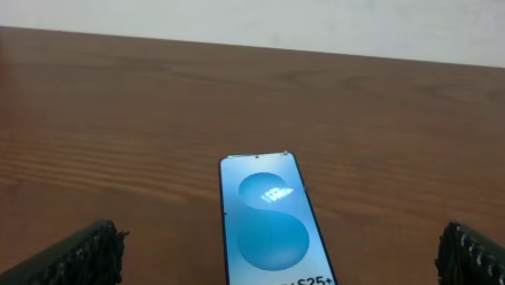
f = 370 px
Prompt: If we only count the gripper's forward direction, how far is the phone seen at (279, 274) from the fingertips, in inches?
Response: Around 4.5 in forward.

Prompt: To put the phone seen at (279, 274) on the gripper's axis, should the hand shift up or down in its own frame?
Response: Go down.

